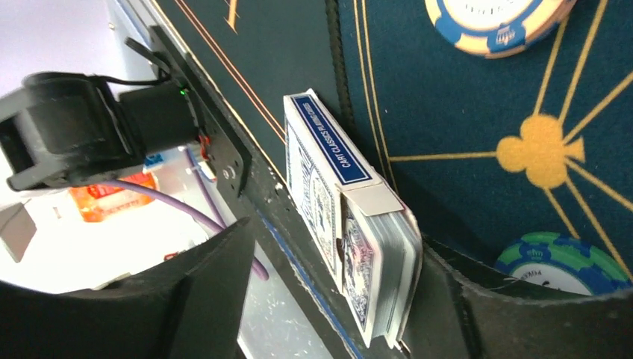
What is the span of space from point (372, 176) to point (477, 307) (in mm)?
67

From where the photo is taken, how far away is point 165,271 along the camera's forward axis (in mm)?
84

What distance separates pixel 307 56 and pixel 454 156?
96 millimetres

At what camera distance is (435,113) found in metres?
0.127

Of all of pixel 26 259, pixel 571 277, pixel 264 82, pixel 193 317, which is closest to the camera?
pixel 193 317

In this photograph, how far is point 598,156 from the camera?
0.300 feet

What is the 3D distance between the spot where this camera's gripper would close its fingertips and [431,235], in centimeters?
5.3

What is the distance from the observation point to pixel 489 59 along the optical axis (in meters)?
0.104

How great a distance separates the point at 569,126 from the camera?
94 millimetres

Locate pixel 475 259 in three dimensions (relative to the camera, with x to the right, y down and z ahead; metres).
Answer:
(0.065, 0.032, 0.137)

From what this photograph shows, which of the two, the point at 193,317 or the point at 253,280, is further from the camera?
the point at 253,280

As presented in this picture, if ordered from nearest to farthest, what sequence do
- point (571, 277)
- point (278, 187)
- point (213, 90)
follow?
point (571, 277) → point (278, 187) → point (213, 90)

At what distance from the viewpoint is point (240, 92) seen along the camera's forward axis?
0.259 m

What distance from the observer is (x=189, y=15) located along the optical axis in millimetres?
277

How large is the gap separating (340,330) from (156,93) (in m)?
0.266

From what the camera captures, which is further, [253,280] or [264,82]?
[253,280]

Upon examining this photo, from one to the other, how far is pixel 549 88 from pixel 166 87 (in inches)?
12.02

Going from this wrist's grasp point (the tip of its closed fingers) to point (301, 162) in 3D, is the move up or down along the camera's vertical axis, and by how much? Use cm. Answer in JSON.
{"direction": "up", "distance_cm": 3.7}

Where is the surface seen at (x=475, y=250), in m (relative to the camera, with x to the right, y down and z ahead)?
(0.064, 0.028, 0.136)

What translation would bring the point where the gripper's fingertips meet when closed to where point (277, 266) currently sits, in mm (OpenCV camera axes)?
(-44, 57, 179)

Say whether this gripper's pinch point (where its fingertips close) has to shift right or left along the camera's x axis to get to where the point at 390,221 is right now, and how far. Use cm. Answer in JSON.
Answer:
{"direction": "right", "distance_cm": 2.4}

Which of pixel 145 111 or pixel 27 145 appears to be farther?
pixel 145 111

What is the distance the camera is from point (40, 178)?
23.9cm

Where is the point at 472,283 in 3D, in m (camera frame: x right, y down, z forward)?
(0.035, 0.023, 0.075)

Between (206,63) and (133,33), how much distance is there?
215 mm

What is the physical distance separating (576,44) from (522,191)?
0.157 feet

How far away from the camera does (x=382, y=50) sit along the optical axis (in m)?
0.135
